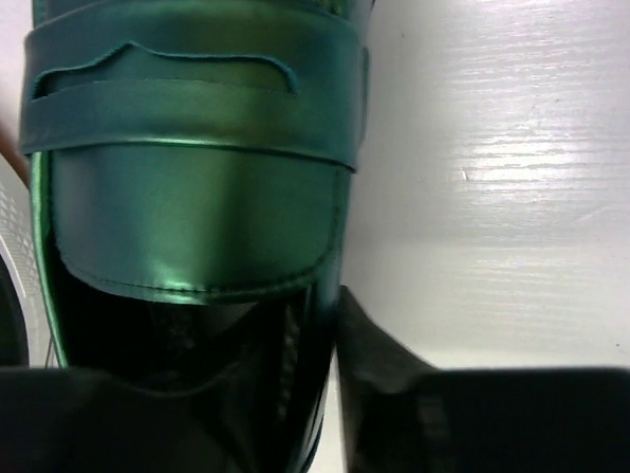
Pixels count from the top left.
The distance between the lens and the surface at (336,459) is 25 cm.
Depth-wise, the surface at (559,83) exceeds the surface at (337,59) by 4 cm.
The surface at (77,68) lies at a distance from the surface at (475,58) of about 12 cm.
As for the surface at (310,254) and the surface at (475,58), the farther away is the surface at (475,58).
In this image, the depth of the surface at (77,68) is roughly 9 cm.
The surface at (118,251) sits 9 cm from the camera.
